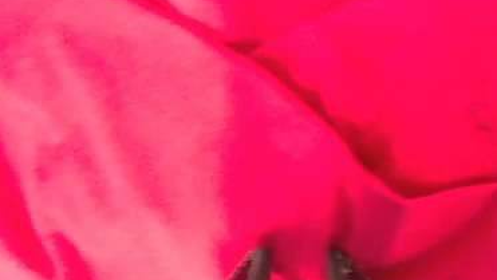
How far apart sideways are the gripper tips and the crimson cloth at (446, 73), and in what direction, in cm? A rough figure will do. right: 4
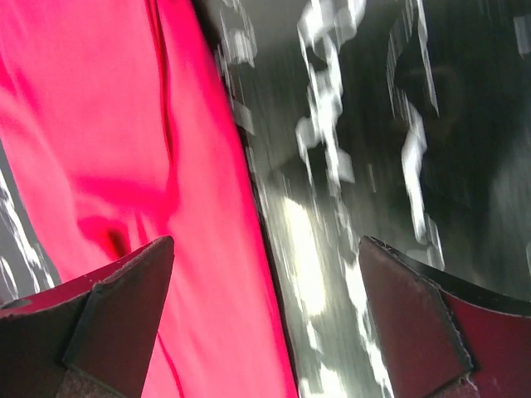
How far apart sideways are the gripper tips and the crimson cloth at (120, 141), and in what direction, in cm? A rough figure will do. left: 9
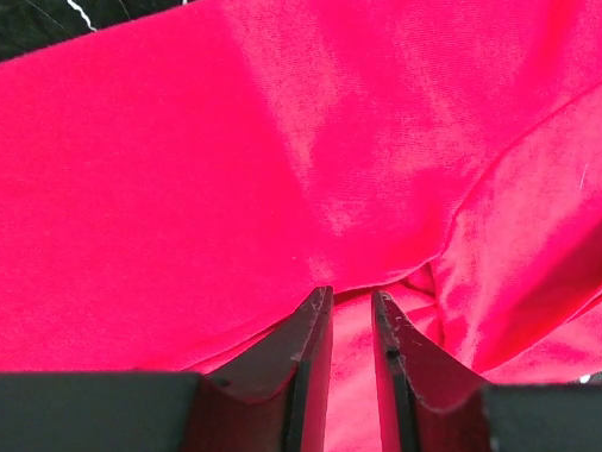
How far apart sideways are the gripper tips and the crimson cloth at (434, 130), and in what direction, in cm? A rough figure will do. right: 3
